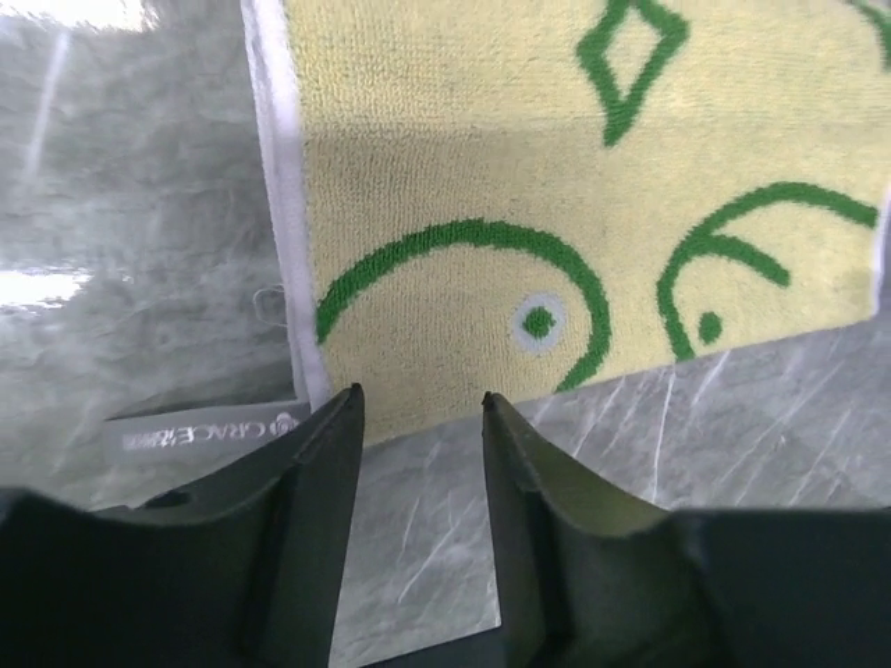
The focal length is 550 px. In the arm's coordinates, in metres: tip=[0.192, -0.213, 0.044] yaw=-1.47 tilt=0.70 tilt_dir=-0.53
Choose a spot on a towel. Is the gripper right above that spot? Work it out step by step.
Towel: at (533, 198)
Spot straight below the gripper: (400, 381)
Error right in the picture ≈ 0.041 m
Error up in the picture ≈ 0.052 m
Picture right, in the arm's axes = (cos(yaw), sin(yaw)) = (cos(-1.47), sin(-1.47)) = (0.101, -0.995)
Picture up, in the arm's axes = (-sin(yaw), cos(yaw)) = (0.995, 0.101)
Move = error right × picture right + error up × picture up = 0.041 × (0.101, -0.995) + 0.052 × (0.995, 0.101) = (0.056, -0.036) m
Target = tip + move = (0.192, -0.213) + (0.056, -0.036) = (0.248, -0.249) m
Length of the move = √(0.056² + (-0.036)²) = 0.067 m
Lined up (within 0.02 m)? 0.067 ≥ 0.02, so no
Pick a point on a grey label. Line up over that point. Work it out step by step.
Grey label: at (220, 430)
Spot straight below the gripper: (400, 381)
Error right in the picture ≈ -0.051 m
Error up in the picture ≈ -0.014 m
Picture right, in the arm's axes = (cos(yaw), sin(yaw)) = (cos(-1.47), sin(-1.47)) = (0.101, -0.995)
Picture up, in the arm's axes = (-sin(yaw), cos(yaw)) = (0.995, 0.101)
Move = error right × picture right + error up × picture up = -0.051 × (0.101, -0.995) + (-0.014) × (0.995, 0.101) = (-0.019, 0.049) m
Target = tip + move = (0.192, -0.213) + (-0.019, 0.049) = (0.173, -0.164) m
Length of the move = √((-0.019)² + 0.049²) = 0.053 m
Already lined up (within 0.02 m)? 0.053 ≥ 0.02, so no
